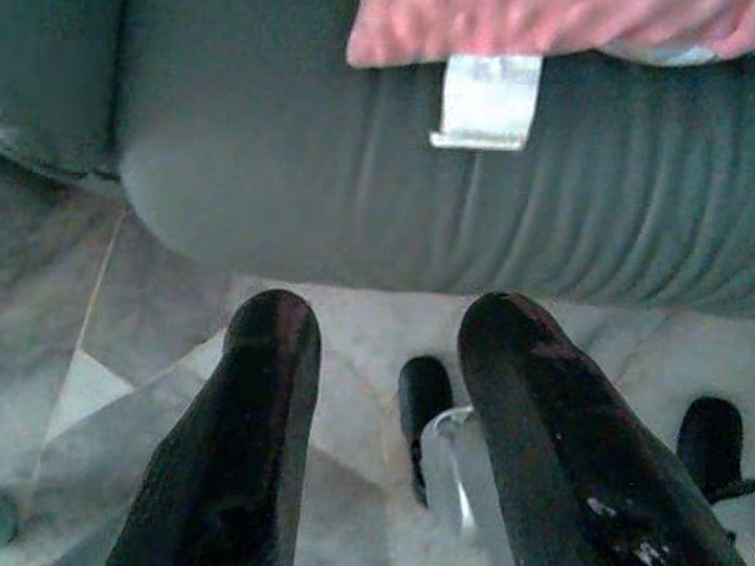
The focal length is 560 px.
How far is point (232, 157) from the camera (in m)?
0.313
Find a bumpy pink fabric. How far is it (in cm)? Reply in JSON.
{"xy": [431, 6], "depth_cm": 26.2}
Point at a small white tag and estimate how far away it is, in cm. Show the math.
Position in the image: (491, 93)
Endpoints: (443, 102), (535, 102)
Apparent size = 535 - 443 = 92 px
True size ≈ 4.6 cm
Depth = focal length · true size / apparent size = 560 · 4.6 / 92 = 28.0 cm
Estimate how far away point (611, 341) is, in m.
0.700
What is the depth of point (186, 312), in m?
0.742
